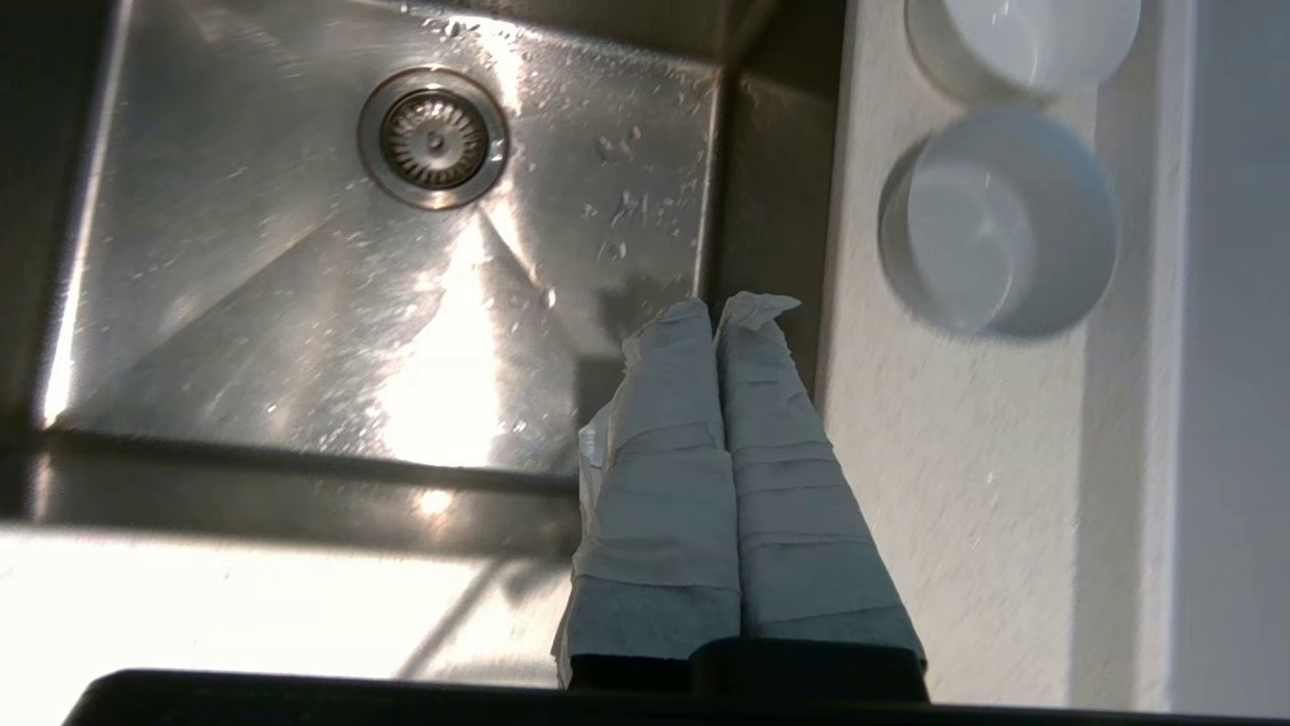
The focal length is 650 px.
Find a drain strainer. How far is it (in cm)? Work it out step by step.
Pixel: (431, 129)
Opposite edges: (359, 139), (506, 139)
Size in the image = 506 − 359 = 147 px
Actual size ≈ 11.8 cm
Depth = focal length × actual size ÷ size in the image = 650 × 11.8 ÷ 147 = 52.2 cm
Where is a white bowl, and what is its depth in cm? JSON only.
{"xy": [1001, 215], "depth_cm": 36.9}
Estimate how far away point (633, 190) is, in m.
0.559
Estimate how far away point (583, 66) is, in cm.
56.0
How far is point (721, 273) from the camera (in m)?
0.535
